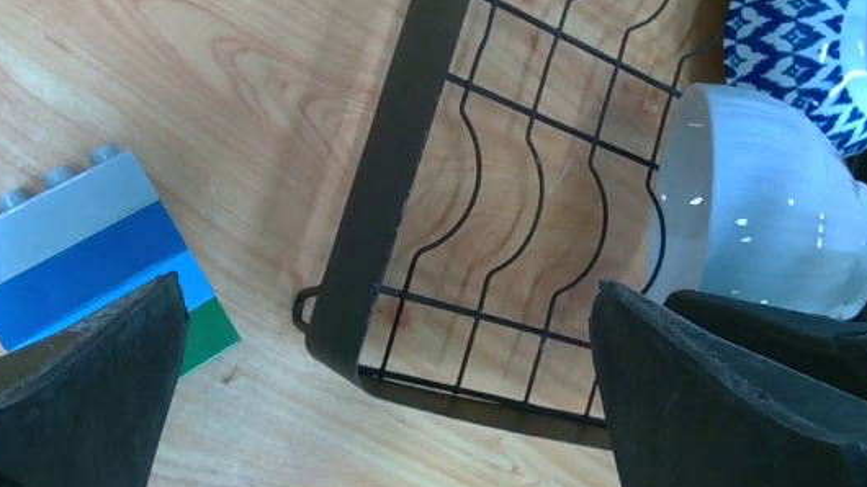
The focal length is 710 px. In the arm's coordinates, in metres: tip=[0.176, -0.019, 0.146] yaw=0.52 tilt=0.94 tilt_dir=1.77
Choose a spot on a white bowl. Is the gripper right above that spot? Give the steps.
White bowl: at (772, 221)
Where the gripper would land: (243, 250)
Offset right in the image ≈ 0.143 m
Offset up in the image ≈ 0.016 m
Image right, in the arm's axes = (cos(yaw), sin(yaw)) = (cos(0.52), sin(0.52)) = (0.868, 0.497)
Image up, in the arm's axes = (-sin(yaw), cos(yaw)) = (-0.497, 0.868)
Move = offset right · image right + offset up · image up = 0.143 · (0.868, 0.497) + 0.016 · (-0.497, 0.868) = (0.116, 0.085) m
Goal = tip + move = (0.176, -0.019) + (0.116, 0.085) = (0.292, 0.066) m
Distance to move = √(0.116² + 0.085²) = 0.144 m
Lined up (within 0.02 m)? 0.144 ≥ 0.02, so no
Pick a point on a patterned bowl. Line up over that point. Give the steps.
Patterned bowl: at (836, 35)
Where the gripper would land: (243, 250)
Offset right in the image ≈ 0.247 m
Offset up in the image ≈ 0.098 m
Image right, in the arm's axes = (cos(yaw), sin(yaw)) = (cos(0.52), sin(0.52)) = (0.868, 0.497)
Image up, in the arm's axes = (-sin(yaw), cos(yaw)) = (-0.497, 0.868)
Move = offset right · image right + offset up · image up = 0.247 · (0.868, 0.497) + 0.098 · (-0.497, 0.868) = (0.166, 0.208) m
Goal = tip + move = (0.176, -0.019) + (0.166, 0.208) = (0.342, 0.189) m
Distance to move = √(0.166² + 0.208²) = 0.266 m
Lined up before the move (within 0.02 m)? 0.266 ≥ 0.02, so no
